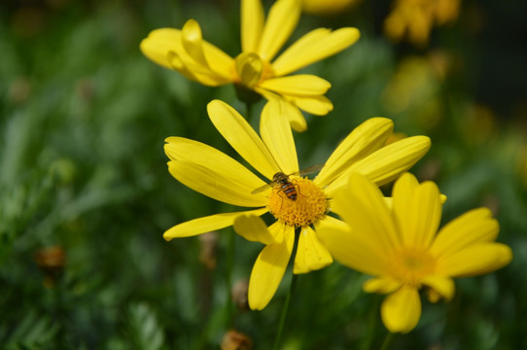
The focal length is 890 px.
Q1. How wide is the shadowed petal seen at (386, 162), so I know how far to open the claw?
A1. 7 mm

Q2. How wide does the flower disc florets seen at (299, 206) measure?
A2. 13 mm

Q3. In the real world, how long is the yellow daisy flower seen at (274, 199)?
A3. 59 mm

